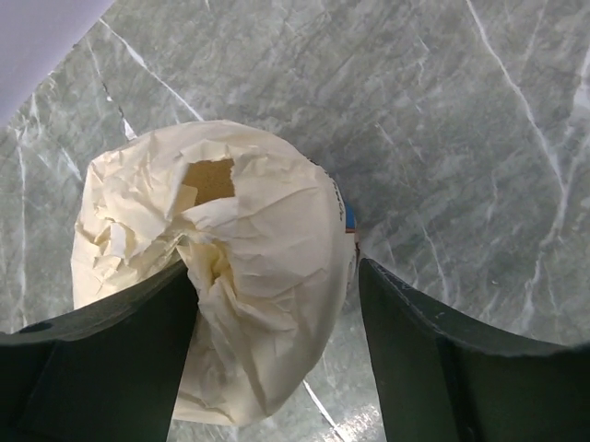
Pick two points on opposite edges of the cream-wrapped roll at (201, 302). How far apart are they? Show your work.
Actual size ~ 11.1 cm
Edges: (177, 418), (240, 125)
Apparent size = sqrt((240 - 177)**2 + (418 - 125)**2) = 300 px
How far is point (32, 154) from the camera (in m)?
0.30
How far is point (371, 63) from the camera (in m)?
0.23
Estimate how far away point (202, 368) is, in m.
0.13
